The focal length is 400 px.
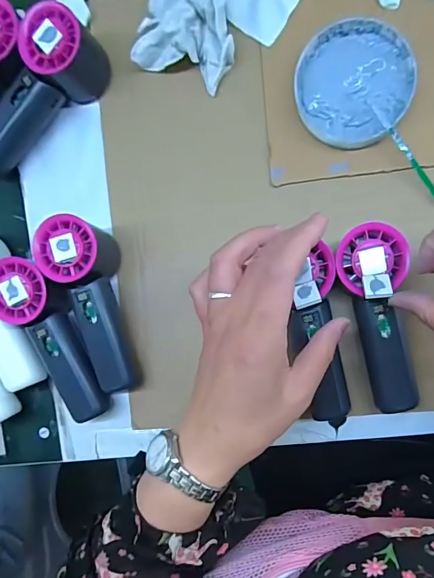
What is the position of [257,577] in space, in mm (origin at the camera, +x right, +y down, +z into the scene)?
(33, 243, 304)

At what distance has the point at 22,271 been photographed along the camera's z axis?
37.5cm

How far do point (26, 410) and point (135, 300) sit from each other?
0.527 ft

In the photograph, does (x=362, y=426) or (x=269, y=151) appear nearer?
(x=362, y=426)

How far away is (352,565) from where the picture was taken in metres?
0.200

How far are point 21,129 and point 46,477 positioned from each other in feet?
2.018

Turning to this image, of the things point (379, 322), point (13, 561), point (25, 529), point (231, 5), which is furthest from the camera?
point (25, 529)

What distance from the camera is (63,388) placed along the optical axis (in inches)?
15.17

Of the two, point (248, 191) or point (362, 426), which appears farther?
point (248, 191)

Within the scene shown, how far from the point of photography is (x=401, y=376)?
0.312 meters

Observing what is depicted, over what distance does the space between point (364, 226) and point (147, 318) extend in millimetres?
218

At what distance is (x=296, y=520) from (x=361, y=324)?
190 millimetres

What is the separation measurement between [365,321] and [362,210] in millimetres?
108

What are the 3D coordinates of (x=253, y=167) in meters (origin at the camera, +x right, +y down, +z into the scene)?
(0.036, -0.110, 0.392)

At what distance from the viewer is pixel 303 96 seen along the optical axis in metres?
0.377

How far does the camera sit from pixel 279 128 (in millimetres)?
389

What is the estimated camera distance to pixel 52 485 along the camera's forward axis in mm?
771

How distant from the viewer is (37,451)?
41.3 cm

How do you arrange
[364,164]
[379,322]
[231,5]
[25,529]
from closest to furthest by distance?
[379,322]
[364,164]
[231,5]
[25,529]

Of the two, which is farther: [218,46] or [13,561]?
[13,561]

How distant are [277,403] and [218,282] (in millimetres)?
85

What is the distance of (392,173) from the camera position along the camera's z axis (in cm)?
35.4

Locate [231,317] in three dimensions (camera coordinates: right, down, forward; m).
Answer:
(0.010, 0.019, 0.249)
